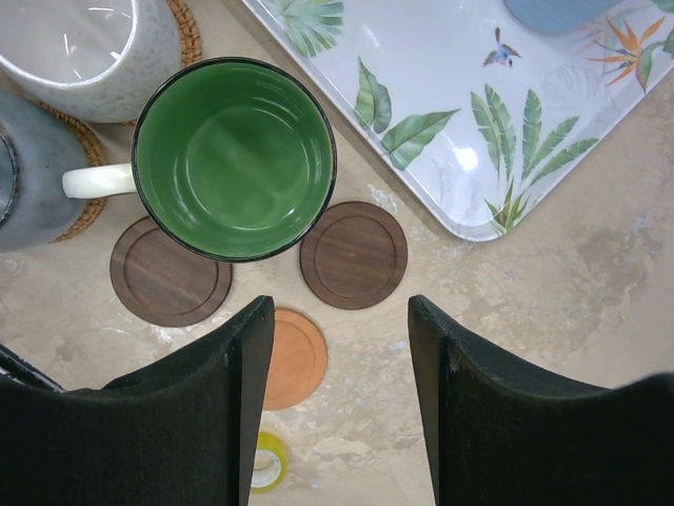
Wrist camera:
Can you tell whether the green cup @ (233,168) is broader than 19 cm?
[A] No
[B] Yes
[A]
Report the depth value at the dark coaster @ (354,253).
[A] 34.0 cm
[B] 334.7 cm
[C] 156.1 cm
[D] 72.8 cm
[A]
